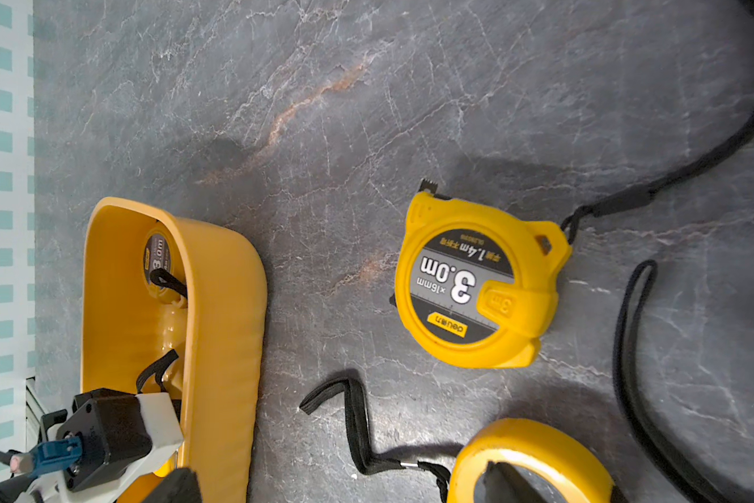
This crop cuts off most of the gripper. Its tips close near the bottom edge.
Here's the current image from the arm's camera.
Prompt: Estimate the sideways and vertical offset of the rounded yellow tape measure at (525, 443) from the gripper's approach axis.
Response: The sideways and vertical offset from the gripper's axis to the rounded yellow tape measure at (525, 443) is 6.8 centimeters to the right and 2.4 centimeters down.

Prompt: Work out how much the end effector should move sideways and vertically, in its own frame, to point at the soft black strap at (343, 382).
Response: The alignment correction needed for the soft black strap at (343, 382) in the tool frame is 0.2 centimeters to the right and 5.8 centimeters down.

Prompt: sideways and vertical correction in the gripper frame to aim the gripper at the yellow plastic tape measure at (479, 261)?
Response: The alignment correction needed for the yellow plastic tape measure at (479, 261) in the gripper's own frame is 5.1 centimeters to the right and 3.1 centimeters up.

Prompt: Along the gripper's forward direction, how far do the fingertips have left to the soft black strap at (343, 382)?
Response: Approximately 10.8 centimeters.

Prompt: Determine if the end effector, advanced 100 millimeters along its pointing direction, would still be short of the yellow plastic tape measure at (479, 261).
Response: No.

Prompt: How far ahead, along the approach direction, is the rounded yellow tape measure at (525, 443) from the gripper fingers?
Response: 3.8 centimeters in the pointing direction.

